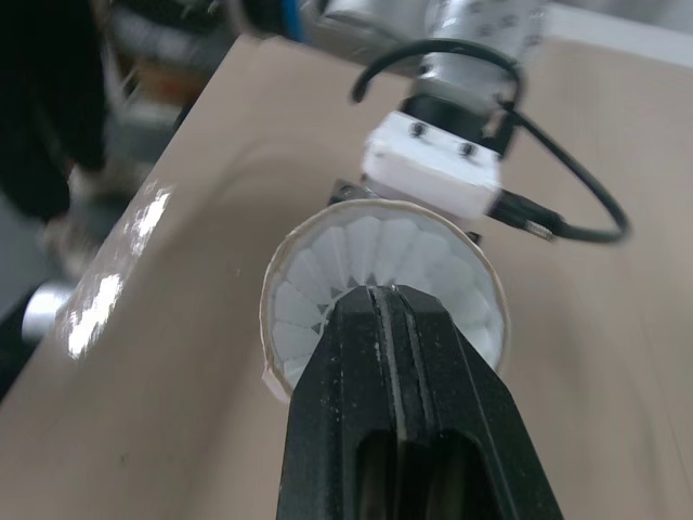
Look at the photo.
For this image, determine the depth of the spot at pixel (209, 173).
Answer: 34.2 cm
the spot at pixel (367, 29) or the shuttlecock located at (314, 283) nearer to camera
Answer: The shuttlecock located at (314, 283)
Tell me which of the spot at pixel (113, 267) and the spot at pixel (283, 260) sits nearer to the lens.
Answer: The spot at pixel (283, 260)
Tell me which of the spot at pixel (214, 163) and the spot at pixel (475, 206) is more distant from the lens.
Answer: The spot at pixel (214, 163)
Report the point-to-point distance between the shuttlecock located at (314, 283) and the spot at pixel (419, 324).
Answer: 4.6 cm
Has the spot at pixel (419, 324) got more than 5 cm of space between it and the camera? Write 1 for yes and 0 for no.
Answer: 1
